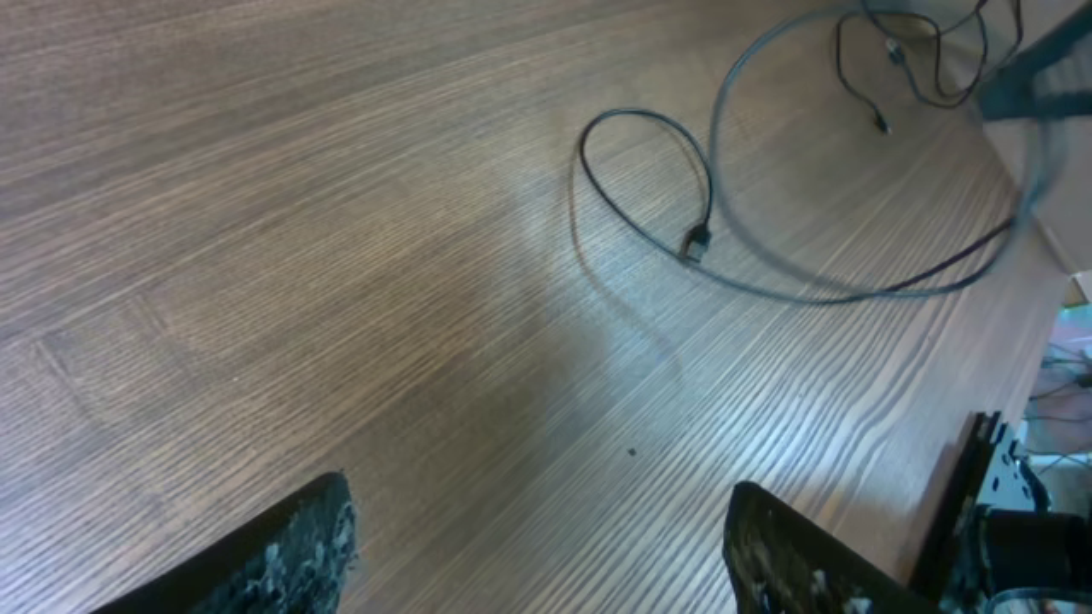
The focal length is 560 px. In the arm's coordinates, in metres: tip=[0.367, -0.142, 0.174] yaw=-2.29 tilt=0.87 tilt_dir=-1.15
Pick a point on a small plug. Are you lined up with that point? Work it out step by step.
Small plug: at (695, 246)
Spot straight below the gripper: (362, 492)
Gap right in the image ≈ 0.221 m
Gap up in the image ≈ 0.173 m
Image right, in the arm's axes = (cos(yaw), sin(yaw)) = (cos(-2.29), sin(-2.29)) = (-0.659, -0.752)
Image up, in the arm's axes = (-sin(yaw), cos(yaw)) = (0.752, -0.659)
Move = gap right × image right + gap up × image up = 0.221 × (-0.659, -0.752) + 0.173 × (0.752, -0.659) = (-0.016, -0.280) m
Target = tip + move = (0.367, -0.142) + (-0.016, -0.280) = (0.351, -0.422) m
Distance to move = √((-0.016)² + (-0.280)²) = 0.280 m
Lined up (within 0.02 m)? 0.280 ≥ 0.02, so no
